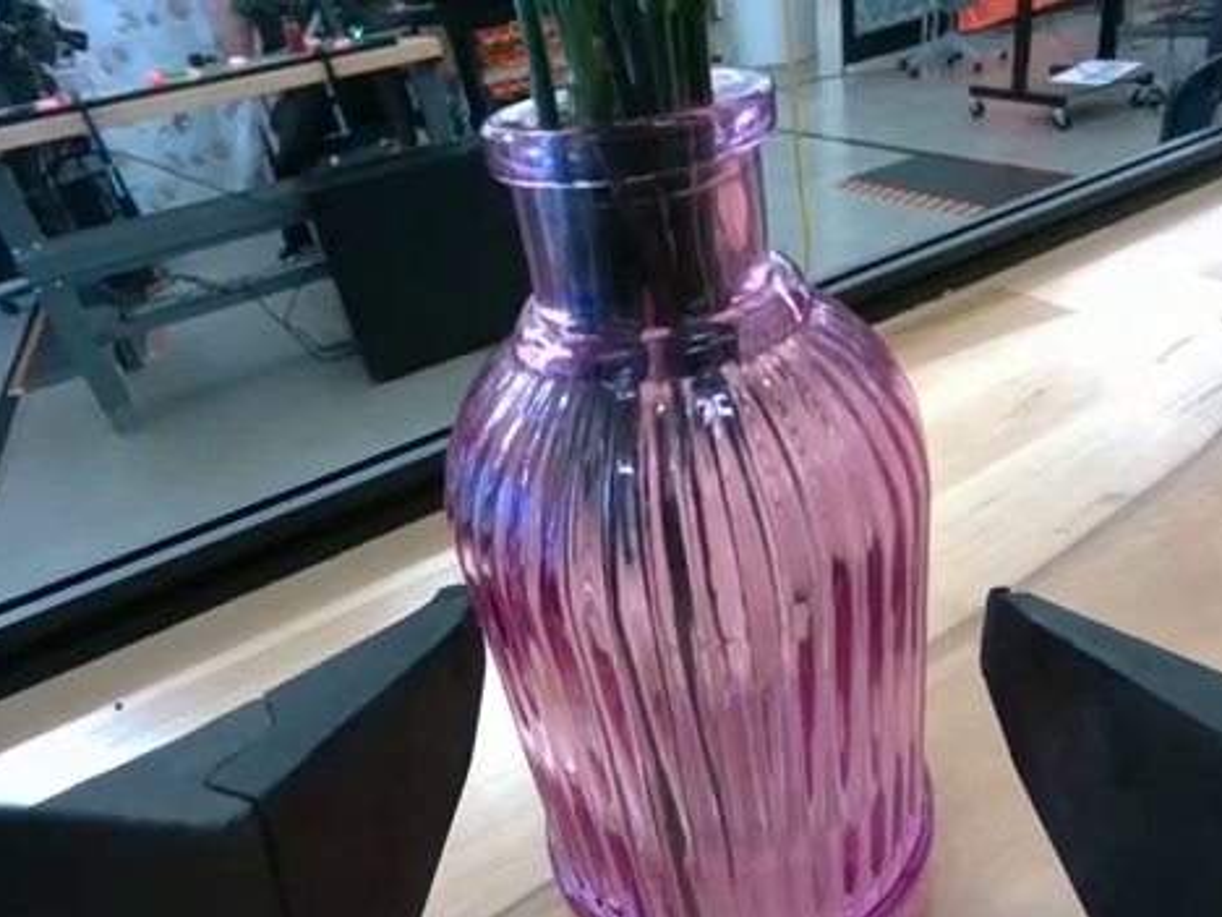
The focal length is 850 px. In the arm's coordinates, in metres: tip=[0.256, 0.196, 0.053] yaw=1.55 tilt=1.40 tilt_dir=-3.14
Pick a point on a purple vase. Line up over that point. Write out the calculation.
Purple vase: at (688, 468)
Going straight down, the gripper lands at: (741, 626)
Offset right in the picture ≈ -0.005 m
Offset up in the picture ≈ -0.006 m (measured parallel to the ground, though from here the point appears above the landing spot)
Picture right, in the arm's axes = (cos(yaw), sin(yaw)) = (cos(1.55), sin(1.55)) = (0.021, 1.000)
Picture up, in the arm's axes = (-sin(yaw), cos(yaw)) = (-1.000, 0.021)
Move = offset right * picture right + offset up * picture up = -0.005 * (0.021, 1.000) + (-0.006) * (-1.000, 0.021) = (0.006, -0.005) m
Goal = tip + move = (0.256, 0.196) + (0.006, -0.005) = (0.262, 0.191) m
Distance to move = sqrt(0.006^2 + (-0.005)^2) = 0.008 m
Lined up before the move (within 0.02 m)? 0.008 < 0.02, so yes
